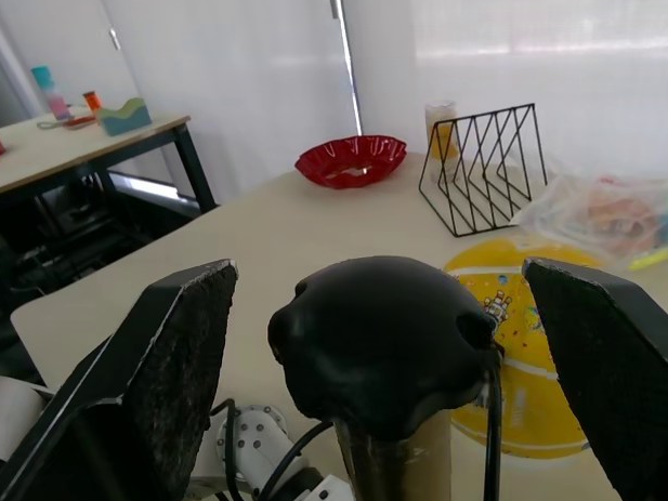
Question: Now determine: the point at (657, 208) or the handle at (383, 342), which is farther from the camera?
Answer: The point at (657, 208).

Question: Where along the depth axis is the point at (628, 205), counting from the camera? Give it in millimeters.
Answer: Approximately 565 mm.

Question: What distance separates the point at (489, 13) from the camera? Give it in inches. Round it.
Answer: Approximately 30 in.

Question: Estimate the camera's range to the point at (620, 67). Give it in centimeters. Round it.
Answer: Approximately 66 cm.

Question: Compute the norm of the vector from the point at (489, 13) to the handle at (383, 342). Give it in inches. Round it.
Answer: Approximately 34 in.

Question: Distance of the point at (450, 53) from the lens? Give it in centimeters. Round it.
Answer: Approximately 85 cm.

